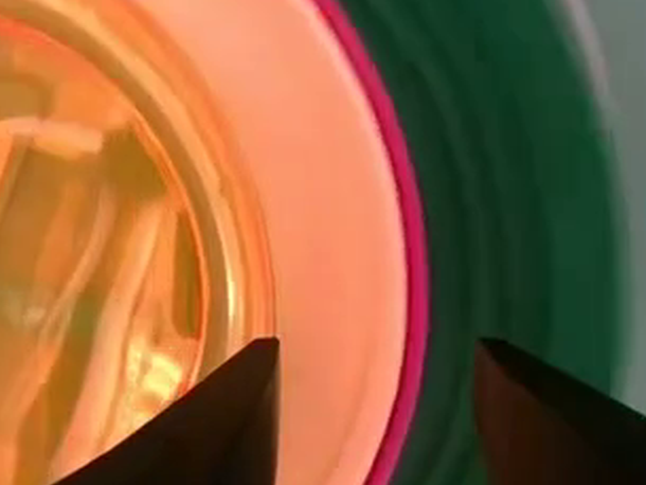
depth to the surface at x=128, y=100 = 0.142 metres
Distance (the surface at x=128, y=100, the surface at x=452, y=261) = 0.075 metres
the surface at x=452, y=261 observed depth = 0.141 metres
the surface at x=416, y=289 or the surface at x=564, y=460 in front = the surface at x=564, y=460
the surface at x=625, y=77 range from camera = 0.155 metres
camera depth of the surface at x=458, y=174 = 0.139 metres
depth reading for the surface at x=549, y=128 = 0.138 metres
